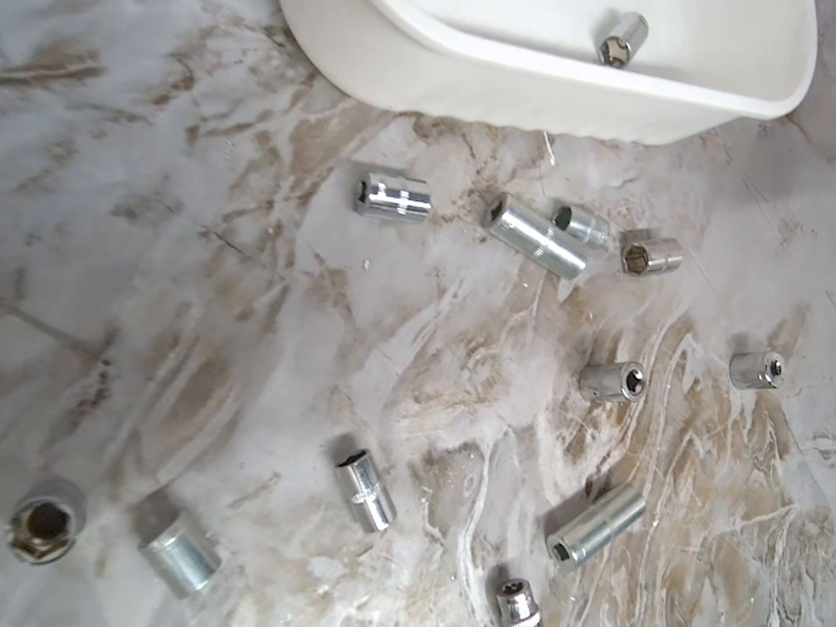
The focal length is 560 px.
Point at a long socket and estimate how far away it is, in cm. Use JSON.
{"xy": [614, 512], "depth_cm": 24.7}
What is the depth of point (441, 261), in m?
0.227
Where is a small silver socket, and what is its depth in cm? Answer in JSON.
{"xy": [614, 381], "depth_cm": 24.3}
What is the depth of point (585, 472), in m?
0.260
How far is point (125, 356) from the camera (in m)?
0.170
